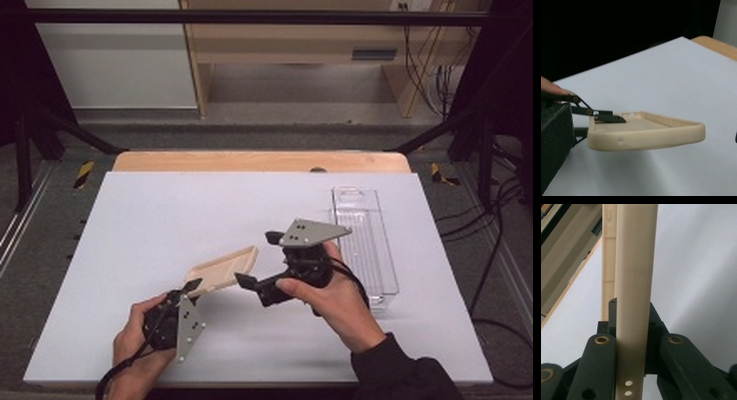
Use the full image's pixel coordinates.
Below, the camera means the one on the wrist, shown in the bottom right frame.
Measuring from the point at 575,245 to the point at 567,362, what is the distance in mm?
1329

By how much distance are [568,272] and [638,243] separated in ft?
4.888

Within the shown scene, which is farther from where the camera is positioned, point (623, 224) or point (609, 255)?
point (609, 255)

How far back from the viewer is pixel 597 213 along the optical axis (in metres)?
1.445

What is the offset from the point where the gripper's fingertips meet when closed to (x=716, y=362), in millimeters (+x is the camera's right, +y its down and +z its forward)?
(64, 37, 25)

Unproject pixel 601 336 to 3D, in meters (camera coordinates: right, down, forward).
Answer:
(-0.016, 0.015, 0.075)

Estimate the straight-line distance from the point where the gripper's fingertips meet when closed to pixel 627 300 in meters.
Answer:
0.046

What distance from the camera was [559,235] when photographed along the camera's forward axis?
4.245ft

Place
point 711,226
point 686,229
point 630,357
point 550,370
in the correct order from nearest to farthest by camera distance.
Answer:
point 550,370 < point 630,357 < point 711,226 < point 686,229

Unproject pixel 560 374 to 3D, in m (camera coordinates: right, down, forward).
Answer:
(-0.025, 0.023, 0.052)

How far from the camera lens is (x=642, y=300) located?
0.226 feet

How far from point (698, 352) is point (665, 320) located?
0.392ft

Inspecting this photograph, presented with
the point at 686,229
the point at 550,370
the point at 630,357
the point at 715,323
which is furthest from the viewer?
the point at 686,229

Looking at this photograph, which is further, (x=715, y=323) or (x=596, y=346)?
(x=715, y=323)

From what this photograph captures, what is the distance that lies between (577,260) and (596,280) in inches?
47.71

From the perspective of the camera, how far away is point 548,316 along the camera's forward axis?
0.479 metres

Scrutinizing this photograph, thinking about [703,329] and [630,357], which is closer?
[630,357]

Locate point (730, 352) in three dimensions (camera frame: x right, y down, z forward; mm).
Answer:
(64, 36, 137)

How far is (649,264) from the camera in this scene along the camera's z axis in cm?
6.5

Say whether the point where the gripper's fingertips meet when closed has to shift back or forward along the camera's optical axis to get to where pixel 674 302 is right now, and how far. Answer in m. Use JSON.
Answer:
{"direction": "forward", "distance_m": 0.080}

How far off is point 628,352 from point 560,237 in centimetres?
146.6

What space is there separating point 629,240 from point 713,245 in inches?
6.61

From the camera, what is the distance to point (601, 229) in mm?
1489

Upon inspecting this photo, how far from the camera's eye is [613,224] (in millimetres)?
111

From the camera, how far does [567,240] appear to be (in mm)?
1342

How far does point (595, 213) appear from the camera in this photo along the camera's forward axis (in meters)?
1.432

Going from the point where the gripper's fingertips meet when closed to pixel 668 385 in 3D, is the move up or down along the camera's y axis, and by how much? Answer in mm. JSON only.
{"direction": "down", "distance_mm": 26}
